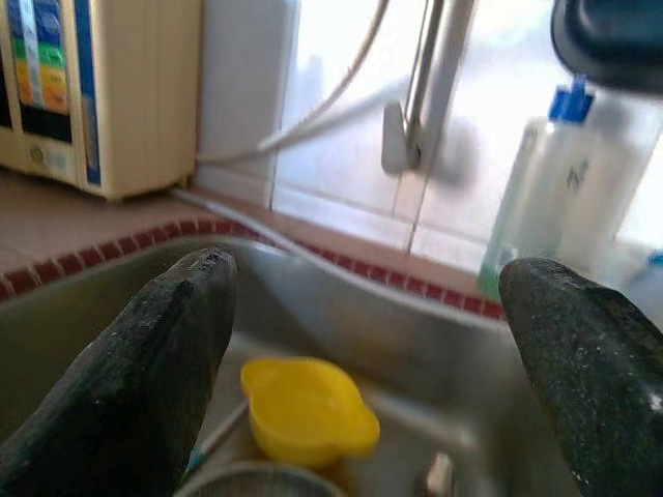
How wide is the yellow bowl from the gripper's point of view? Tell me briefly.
Maybe 11.1 cm.
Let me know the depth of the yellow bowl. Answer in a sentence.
The camera is 40.2 cm from the yellow bowl.
